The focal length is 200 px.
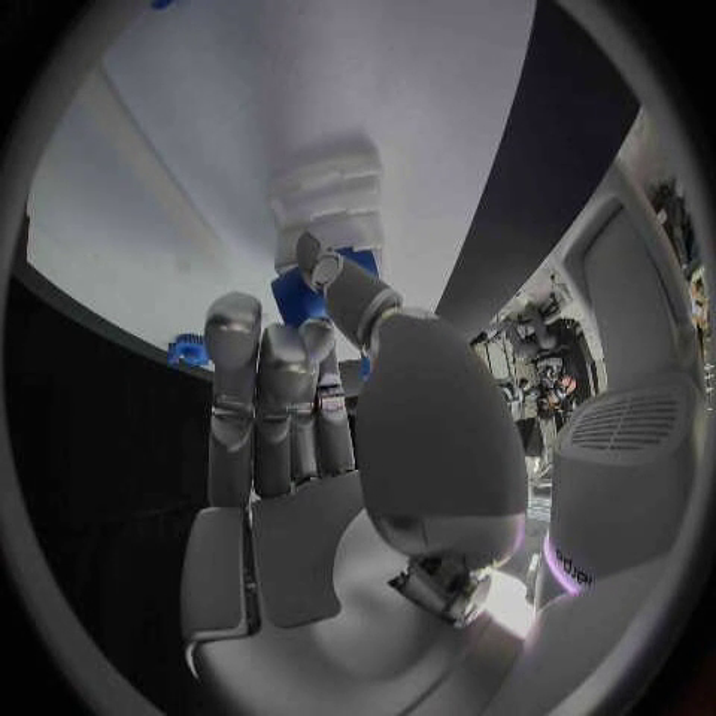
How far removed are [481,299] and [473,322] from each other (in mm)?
61

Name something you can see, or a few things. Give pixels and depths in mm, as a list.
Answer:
- raised white ribbed block [328, 193]: 88 mm

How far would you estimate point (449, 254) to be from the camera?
14.0 centimetres

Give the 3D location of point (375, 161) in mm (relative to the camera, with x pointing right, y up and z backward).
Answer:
(11, 76, -78)

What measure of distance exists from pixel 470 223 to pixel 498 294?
0.12m

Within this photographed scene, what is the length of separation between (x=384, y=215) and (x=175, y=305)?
0.20 metres

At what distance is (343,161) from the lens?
3.12 inches

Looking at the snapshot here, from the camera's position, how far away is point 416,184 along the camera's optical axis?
9.2 cm

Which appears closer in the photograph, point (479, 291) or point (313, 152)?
point (313, 152)

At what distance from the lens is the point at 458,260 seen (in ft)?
0.48

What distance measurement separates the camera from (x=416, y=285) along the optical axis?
0.17 m

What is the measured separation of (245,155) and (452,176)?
109 millimetres

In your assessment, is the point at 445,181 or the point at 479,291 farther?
the point at 479,291

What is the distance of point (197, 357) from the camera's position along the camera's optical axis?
21.9 centimetres

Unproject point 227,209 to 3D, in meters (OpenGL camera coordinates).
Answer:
(-0.072, 0.068, -0.090)

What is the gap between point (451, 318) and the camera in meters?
0.24

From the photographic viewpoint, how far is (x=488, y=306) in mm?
215

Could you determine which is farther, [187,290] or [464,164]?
[187,290]
